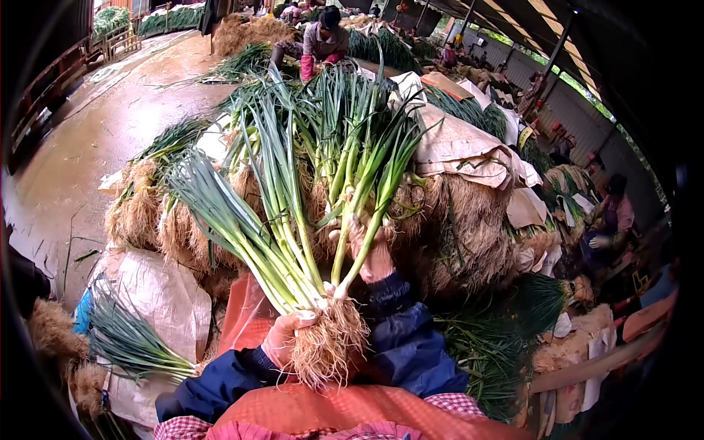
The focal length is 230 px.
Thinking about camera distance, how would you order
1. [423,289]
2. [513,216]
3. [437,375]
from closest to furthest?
[437,375] < [423,289] < [513,216]

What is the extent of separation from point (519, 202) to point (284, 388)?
69.08 inches

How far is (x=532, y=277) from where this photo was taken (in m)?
1.036

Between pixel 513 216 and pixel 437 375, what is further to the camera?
pixel 513 216

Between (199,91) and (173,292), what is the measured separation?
1710mm

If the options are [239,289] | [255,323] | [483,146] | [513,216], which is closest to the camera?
[255,323]

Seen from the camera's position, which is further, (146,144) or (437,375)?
(146,144)

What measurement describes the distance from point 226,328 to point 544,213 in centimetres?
230.9

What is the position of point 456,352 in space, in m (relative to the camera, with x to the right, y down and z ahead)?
(0.413, 0.547, 0.640)

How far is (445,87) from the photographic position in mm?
1580

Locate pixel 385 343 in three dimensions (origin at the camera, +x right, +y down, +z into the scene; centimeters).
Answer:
(5.9, 20.7, 29.4)

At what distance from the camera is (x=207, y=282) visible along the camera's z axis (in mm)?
683

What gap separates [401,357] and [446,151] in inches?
19.00

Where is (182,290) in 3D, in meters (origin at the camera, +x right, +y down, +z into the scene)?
(-0.618, 0.313, 0.641)

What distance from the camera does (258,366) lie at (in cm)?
24.0

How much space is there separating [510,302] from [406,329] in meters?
1.148

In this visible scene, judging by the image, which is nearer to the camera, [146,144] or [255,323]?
[255,323]

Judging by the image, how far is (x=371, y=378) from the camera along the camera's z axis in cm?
35.6

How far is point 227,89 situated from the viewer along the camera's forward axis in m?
1.569

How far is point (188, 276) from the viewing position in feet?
2.109

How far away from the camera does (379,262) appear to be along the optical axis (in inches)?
12.79

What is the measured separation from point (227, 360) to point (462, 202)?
58.3 centimetres

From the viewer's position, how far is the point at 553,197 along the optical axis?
74.32 inches
